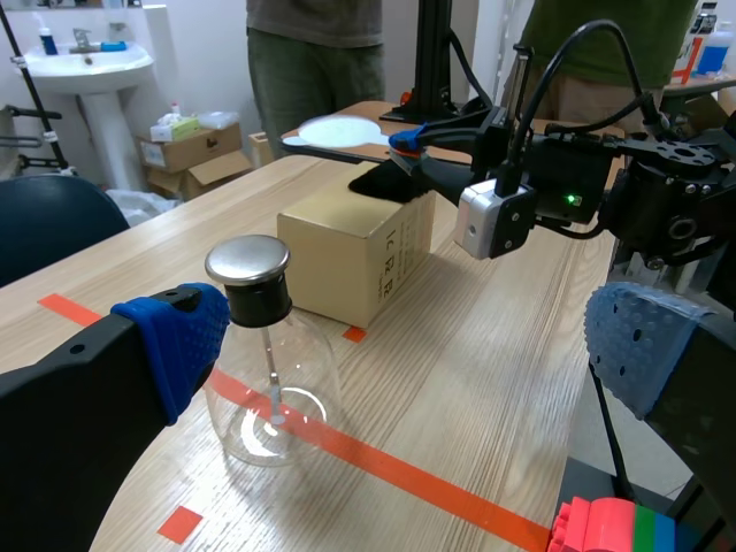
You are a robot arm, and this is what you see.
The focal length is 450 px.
Q1. Guess how far the point at (513, 238) is from the lens.
A1. Roughly 0.9 feet from the viewpoint.

Q2. Guess how far the point at (666, 390) is from the lens.
A2. Roughly 0.3 feet from the viewpoint.

Q3. Guess how far the point at (382, 61) is from the lens.
A3. Roughly 4.2 feet from the viewpoint.

